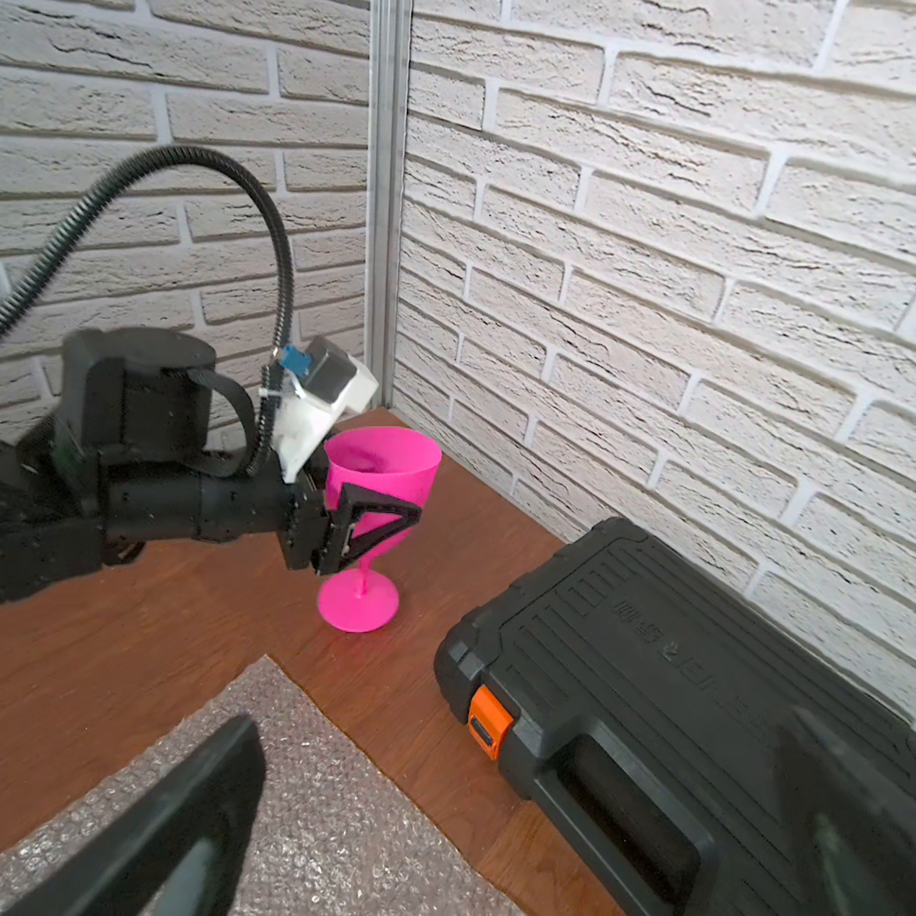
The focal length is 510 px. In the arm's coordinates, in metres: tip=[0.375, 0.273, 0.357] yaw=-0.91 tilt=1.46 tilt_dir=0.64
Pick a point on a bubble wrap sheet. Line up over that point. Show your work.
Bubble wrap sheet: pixel (349, 850)
Going straight down, the gripper lands: below the image
Gap right in the image ≈ -0.070 m
Gap up in the image ≈ 0.107 m
Image right, in the arm's axes = (cos(yaw), sin(yaw)) = (cos(-0.91), sin(-0.91)) = (0.614, -0.790)
Image up, in the arm's axes = (-sin(yaw), cos(yaw)) = (0.790, 0.614)
Move = gap right * image right + gap up * image up = -0.070 * (0.614, -0.790) + 0.107 * (0.790, 0.614) = (0.042, 0.121) m
Target = tip + move = (0.375, 0.273) + (0.042, 0.121) = (0.417, 0.394) m
Distance to move = sqrt(0.042^2 + 0.121^2) = 0.128 m
Lined up before moving (within 0.02 m)? 0.128 >= 0.02, so no
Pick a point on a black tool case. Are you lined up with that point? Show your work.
Black tool case: pixel (649, 682)
Going straight down, the gripper lands: below the image
Gap right in the image ≈ 0.151 m
Gap up in the image ≈ 0.208 m
Image right, in the arm's axes = (cos(yaw), sin(yaw)) = (cos(-0.91), sin(-0.91)) = (0.614, -0.790)
Image up, in the arm's axes = (-sin(yaw), cos(yaw)) = (0.790, 0.614)
Move = gap right * image right + gap up * image up = 0.151 * (0.614, -0.790) + 0.208 * (0.790, 0.614) = (0.257, 0.008) m
Target = tip + move = (0.375, 0.273) + (0.257, 0.008) = (0.632, 0.281) m
Distance to move = sqrt(0.257^2 + 0.008^2) = 0.257 m
Lined up (within 0.02 m)? 0.257 >= 0.02, so no
